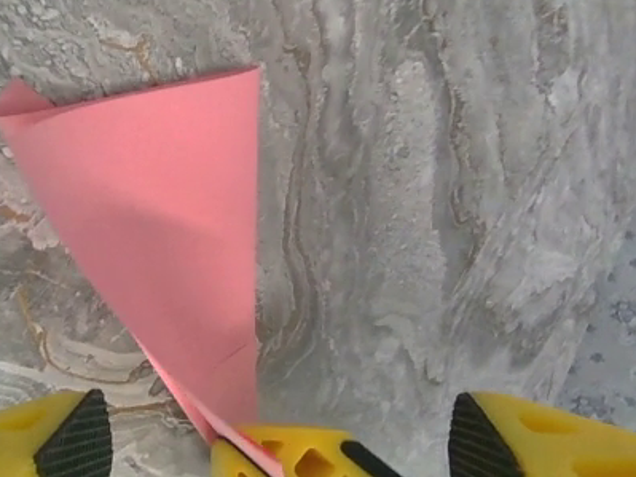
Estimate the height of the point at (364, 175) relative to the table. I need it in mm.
0
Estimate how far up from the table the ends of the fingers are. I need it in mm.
87
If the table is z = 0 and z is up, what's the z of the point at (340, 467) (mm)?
54
